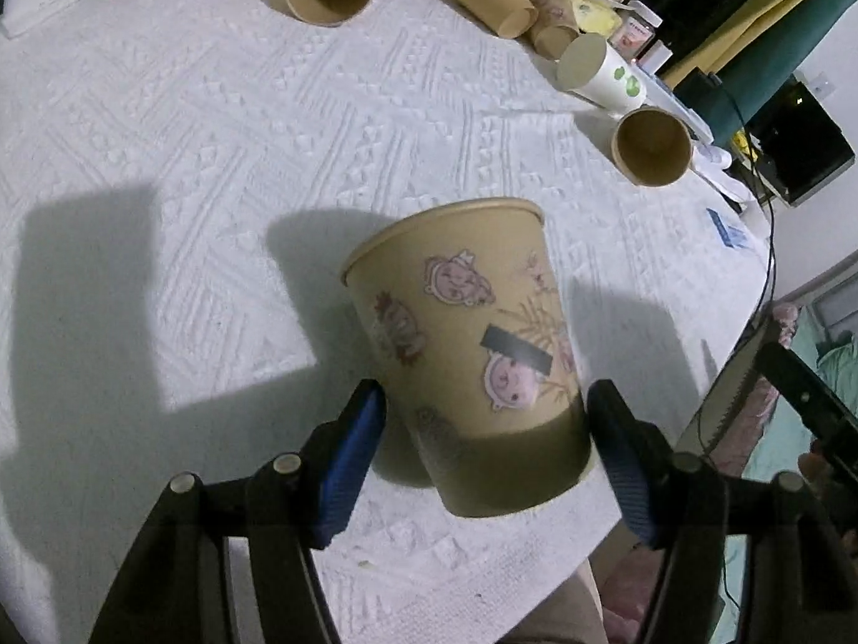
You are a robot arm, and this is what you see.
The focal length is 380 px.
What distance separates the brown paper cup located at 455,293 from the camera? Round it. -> Approx. 4 inches.
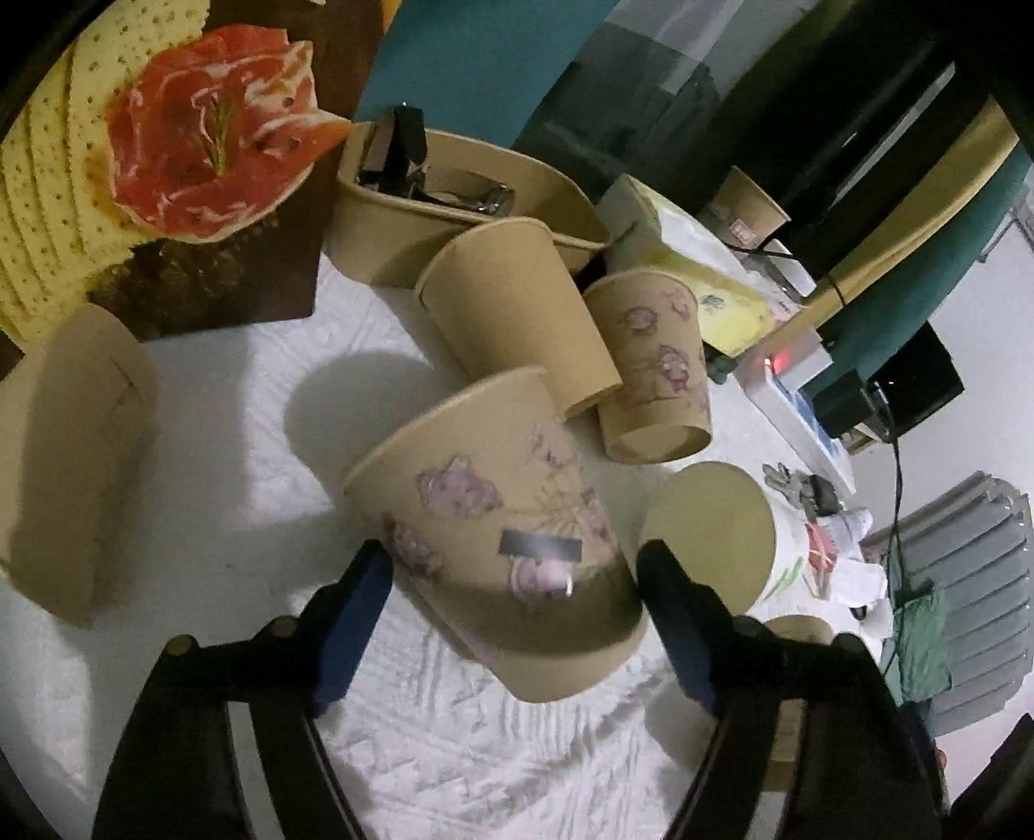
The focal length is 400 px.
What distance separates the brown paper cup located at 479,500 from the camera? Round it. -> Approx. 3 inches.
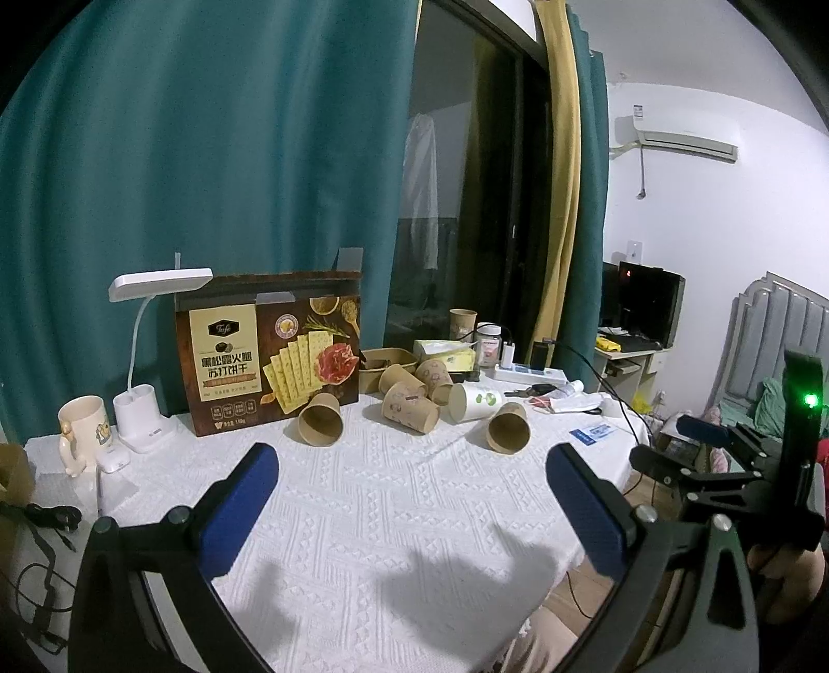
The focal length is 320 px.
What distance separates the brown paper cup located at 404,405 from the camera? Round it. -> Approx. 21 inches.
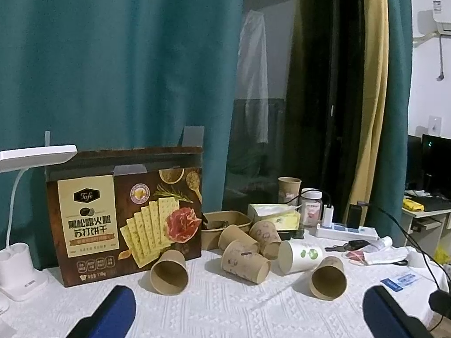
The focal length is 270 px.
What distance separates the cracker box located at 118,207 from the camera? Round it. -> Approx. 19 inches.
